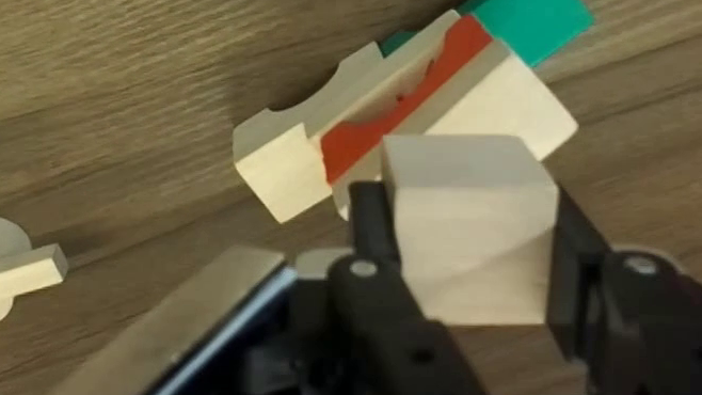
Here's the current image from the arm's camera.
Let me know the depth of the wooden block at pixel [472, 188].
5.7 inches

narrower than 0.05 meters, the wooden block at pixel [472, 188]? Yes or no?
yes

